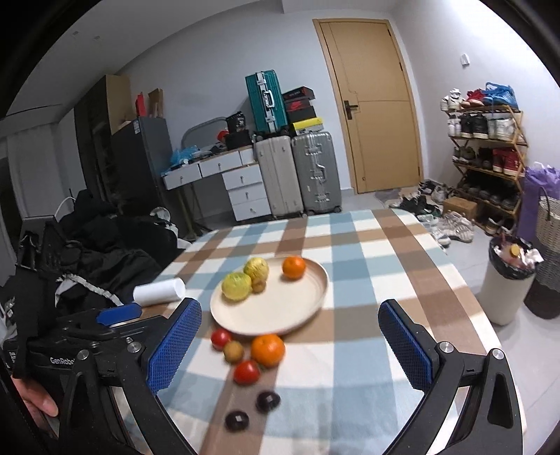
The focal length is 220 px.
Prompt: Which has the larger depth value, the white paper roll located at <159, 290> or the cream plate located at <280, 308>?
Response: I'd go with the white paper roll.

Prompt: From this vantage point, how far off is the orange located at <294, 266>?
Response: The camera is 0.39 m from the orange located at <294, 266>.

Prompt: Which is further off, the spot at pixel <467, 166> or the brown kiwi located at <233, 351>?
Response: It's the spot at pixel <467, 166>.

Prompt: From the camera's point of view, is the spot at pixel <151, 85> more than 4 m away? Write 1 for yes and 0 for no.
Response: 0

